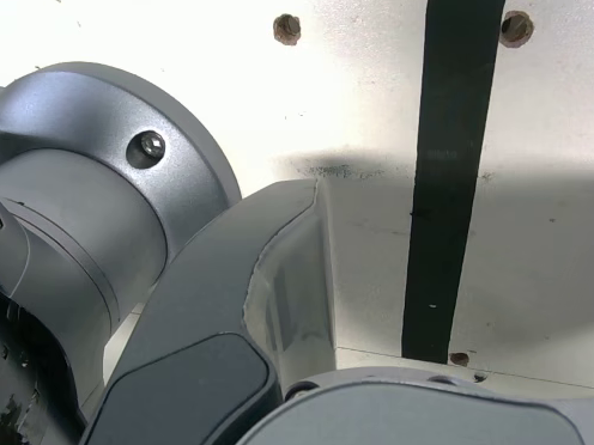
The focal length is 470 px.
[INFO] shallower of the surface at (x=540, y=378) and the surface at (x=273, y=103): surface at (x=273, y=103)
[INFO] the surface at (x=362, y=391) distance from lens (cm): 6.0
[INFO] distance from camera to the surface at (x=62, y=231) (cm): 13.5
[INFO] the surface at (x=436, y=29) depth (cm): 12.9
[INFO] farther one between the surface at (x=388, y=223) and the surface at (x=35, y=347): surface at (x=388, y=223)
